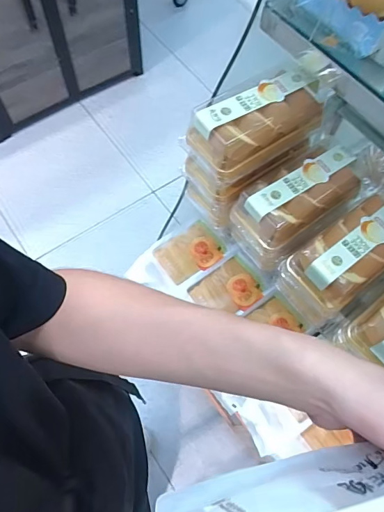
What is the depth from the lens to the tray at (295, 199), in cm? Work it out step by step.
Opposite edges: (241, 235), (354, 156)
Real size across the view: about 21.4 cm
Size in the image = sqrt((354 - 241)^2 + (235 - 156)^2) = 138 px
Focal length: about 390 px
Depth = focal length * real size / size in the image = 390 * 21.4 / 138 = 60.5 cm
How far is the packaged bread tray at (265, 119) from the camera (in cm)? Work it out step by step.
Opposite edges: (193, 154), (324, 83)
Real size across the view: about 22.2 cm
Size in the image = sqrt((324 - 193)^2 + (154 - 83)^2) = 149 px
Depth = focal length * real size / size in the image = 390 * 22.2 / 149 = 58.1 cm
